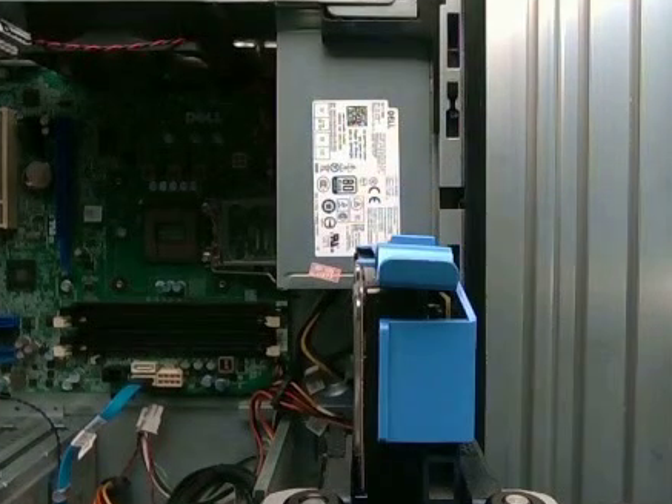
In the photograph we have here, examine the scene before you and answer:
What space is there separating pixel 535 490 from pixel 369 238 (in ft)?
0.939

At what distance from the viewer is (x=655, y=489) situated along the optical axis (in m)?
0.463

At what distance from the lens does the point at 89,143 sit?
0.444 metres

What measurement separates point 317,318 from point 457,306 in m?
0.301

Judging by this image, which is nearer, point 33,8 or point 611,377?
point 33,8

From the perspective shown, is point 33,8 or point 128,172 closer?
point 33,8

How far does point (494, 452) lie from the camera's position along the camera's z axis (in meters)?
0.466

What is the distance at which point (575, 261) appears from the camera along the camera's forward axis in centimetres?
45.5

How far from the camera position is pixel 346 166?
0.300m

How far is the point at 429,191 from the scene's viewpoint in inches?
11.72

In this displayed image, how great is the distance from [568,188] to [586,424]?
0.599 ft

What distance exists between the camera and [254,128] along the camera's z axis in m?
0.433

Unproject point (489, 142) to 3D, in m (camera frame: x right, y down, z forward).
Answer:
(0.117, -0.083, 0.453)

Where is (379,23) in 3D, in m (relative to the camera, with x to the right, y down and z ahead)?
(0.021, -0.109, 0.285)

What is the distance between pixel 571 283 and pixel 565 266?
14 millimetres

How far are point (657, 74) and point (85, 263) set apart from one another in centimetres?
45.1

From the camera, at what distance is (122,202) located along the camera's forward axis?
44.6 cm

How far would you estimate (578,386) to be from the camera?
1.510 ft

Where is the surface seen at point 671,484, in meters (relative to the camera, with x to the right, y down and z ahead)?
(0.260, 0.181, 0.462)

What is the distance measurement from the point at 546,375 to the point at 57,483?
348mm

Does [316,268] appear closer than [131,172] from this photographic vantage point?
Yes
